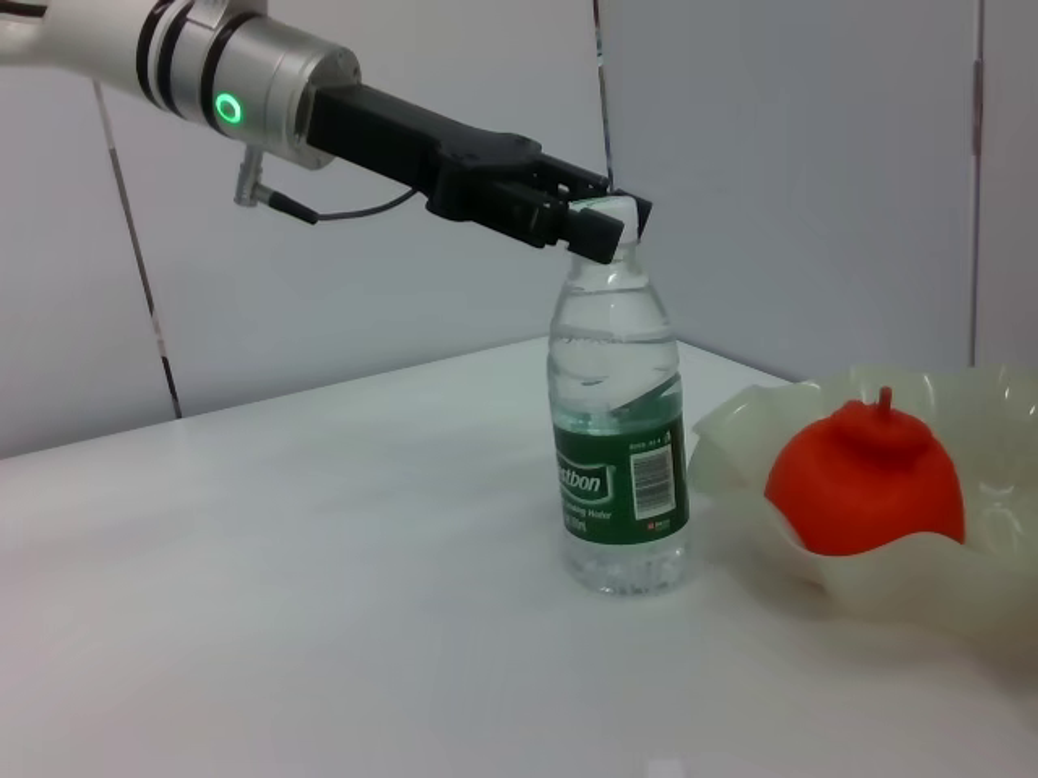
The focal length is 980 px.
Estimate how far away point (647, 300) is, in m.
0.422
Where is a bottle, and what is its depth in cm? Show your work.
Pixel: (613, 380)
Edges: (600, 199), (631, 594)
Size in the image = √((631 - 600)² + (594 - 199)²) = 396 px
Actual size ≈ 17.5 cm
Distance = focal length · actual size / size in the image = 980 · 17.5 / 396 = 43.3 cm
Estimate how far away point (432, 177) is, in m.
0.406
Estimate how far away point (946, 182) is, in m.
0.533
